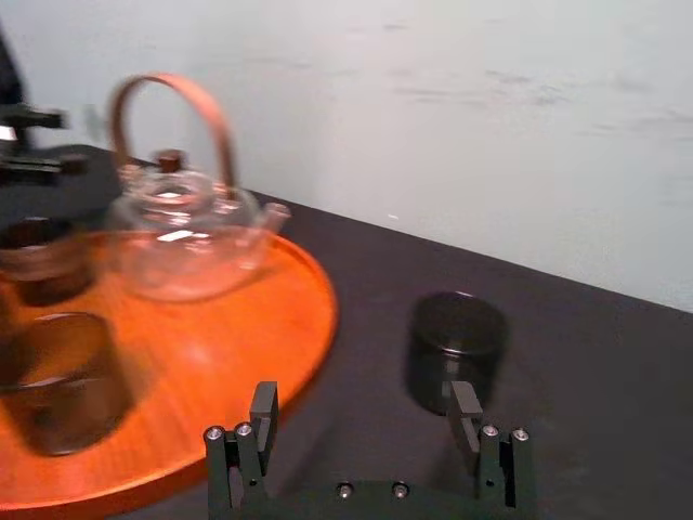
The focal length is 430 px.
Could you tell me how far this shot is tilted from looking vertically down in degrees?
60
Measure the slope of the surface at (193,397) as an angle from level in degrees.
1
